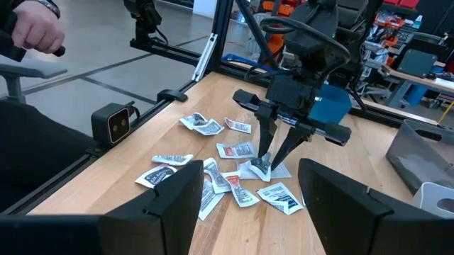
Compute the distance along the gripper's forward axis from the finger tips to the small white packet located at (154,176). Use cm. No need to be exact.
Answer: About 16 cm.
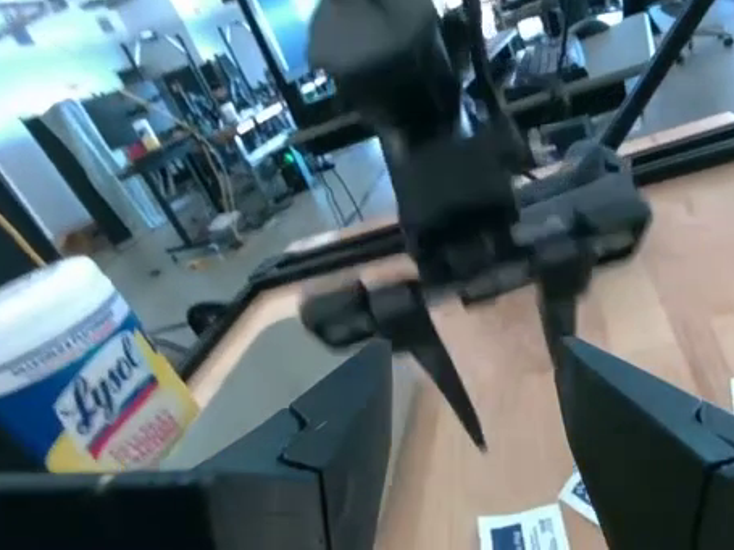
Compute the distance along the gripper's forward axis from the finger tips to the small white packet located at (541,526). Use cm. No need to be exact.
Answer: About 13 cm.
